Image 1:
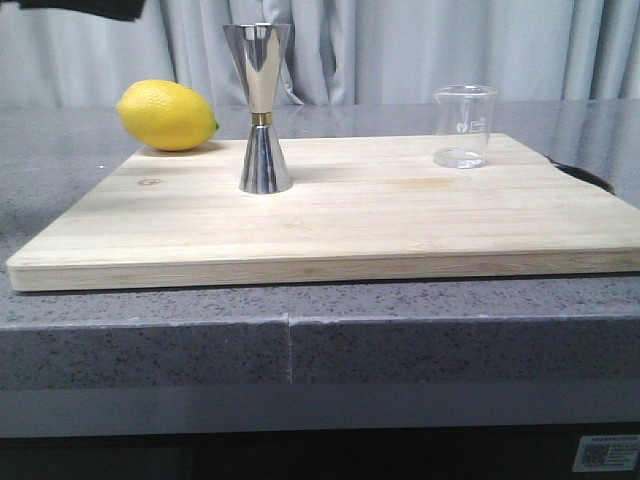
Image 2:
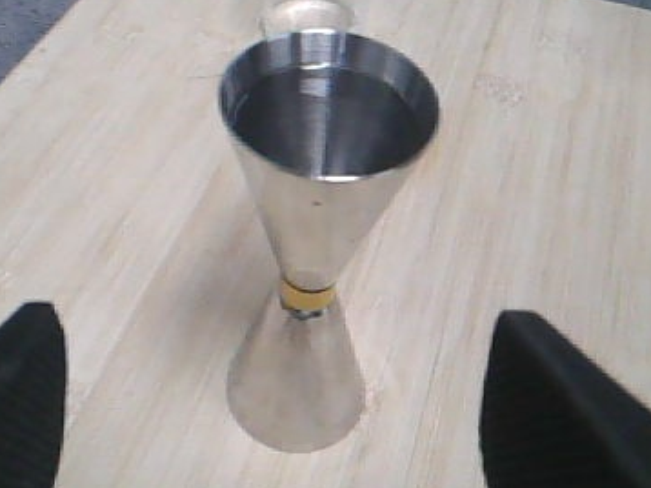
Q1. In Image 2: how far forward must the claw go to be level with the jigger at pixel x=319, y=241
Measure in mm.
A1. about 73 mm

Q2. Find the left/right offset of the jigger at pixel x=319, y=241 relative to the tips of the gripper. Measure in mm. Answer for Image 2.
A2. 9 mm right

